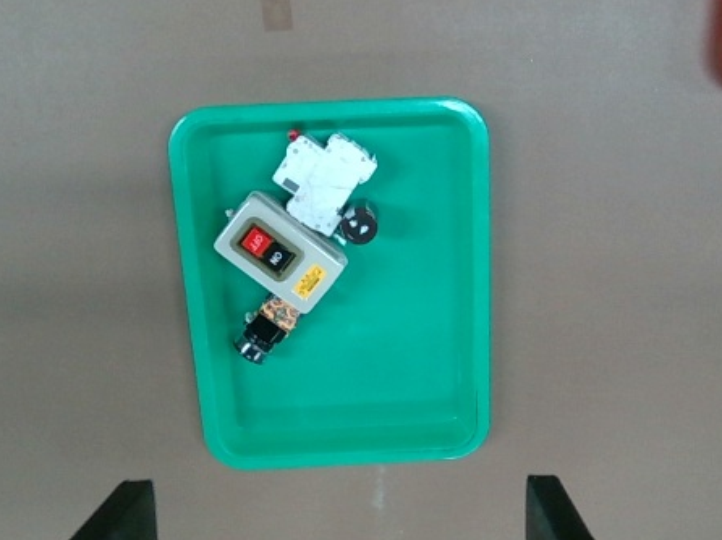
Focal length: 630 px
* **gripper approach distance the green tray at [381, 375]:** 16.9 inches
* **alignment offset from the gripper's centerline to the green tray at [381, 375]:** right: 0.3 inches, then down: 3.7 inches
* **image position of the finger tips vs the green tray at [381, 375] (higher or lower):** lower
